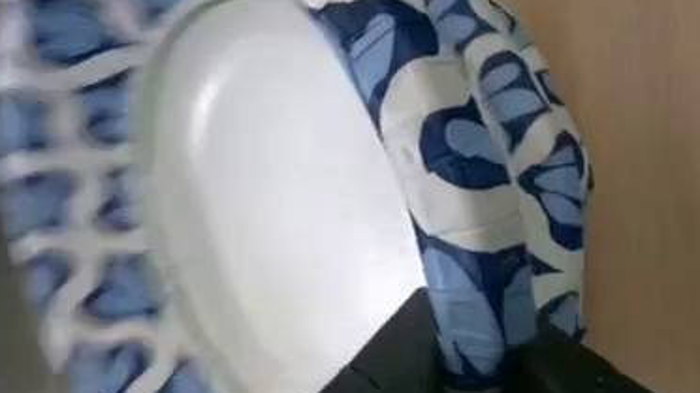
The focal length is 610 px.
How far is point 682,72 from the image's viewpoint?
17.1cm

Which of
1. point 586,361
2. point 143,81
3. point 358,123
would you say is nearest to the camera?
point 586,361

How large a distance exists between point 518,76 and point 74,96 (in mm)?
119

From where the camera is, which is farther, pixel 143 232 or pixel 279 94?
pixel 143 232

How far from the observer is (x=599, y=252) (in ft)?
0.61

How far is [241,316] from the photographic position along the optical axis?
0.587 feet

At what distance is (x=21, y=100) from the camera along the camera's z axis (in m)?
0.17

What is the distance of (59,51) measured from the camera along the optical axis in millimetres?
164

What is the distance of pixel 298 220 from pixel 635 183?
4.07 inches

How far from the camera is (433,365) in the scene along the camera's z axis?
7.4 centimetres

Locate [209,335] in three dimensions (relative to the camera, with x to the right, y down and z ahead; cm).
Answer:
(-4.1, 4.1, 18.3)

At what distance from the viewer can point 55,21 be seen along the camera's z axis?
15.7 centimetres

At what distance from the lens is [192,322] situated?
7.24 inches

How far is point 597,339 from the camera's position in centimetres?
18.8

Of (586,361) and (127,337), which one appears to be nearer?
(586,361)

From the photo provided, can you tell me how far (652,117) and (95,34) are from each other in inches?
6.19

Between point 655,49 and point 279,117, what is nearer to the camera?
point 279,117

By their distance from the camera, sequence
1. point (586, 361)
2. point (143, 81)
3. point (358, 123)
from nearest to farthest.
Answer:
point (586, 361) < point (358, 123) < point (143, 81)

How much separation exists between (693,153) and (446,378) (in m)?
0.13

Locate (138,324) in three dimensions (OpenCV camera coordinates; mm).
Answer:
(-61, 37, 182)

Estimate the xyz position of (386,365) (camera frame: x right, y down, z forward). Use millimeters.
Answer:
(4, 20, 73)

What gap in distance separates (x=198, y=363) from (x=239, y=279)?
1.10 inches

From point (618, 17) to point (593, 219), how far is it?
0.207ft
